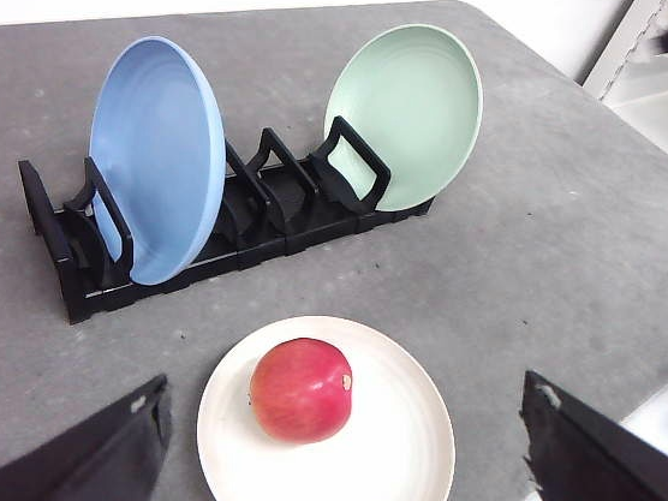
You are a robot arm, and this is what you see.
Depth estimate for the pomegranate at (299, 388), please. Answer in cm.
approx. 39.2 centimeters
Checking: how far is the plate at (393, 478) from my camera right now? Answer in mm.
approx. 429 millimeters
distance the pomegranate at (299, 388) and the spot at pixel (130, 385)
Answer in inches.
approx. 5.7 inches
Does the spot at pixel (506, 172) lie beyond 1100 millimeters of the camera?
no
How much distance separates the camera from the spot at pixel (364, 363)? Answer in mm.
approx. 489 millimeters
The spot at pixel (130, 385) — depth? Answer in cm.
approx. 44.0 centimeters
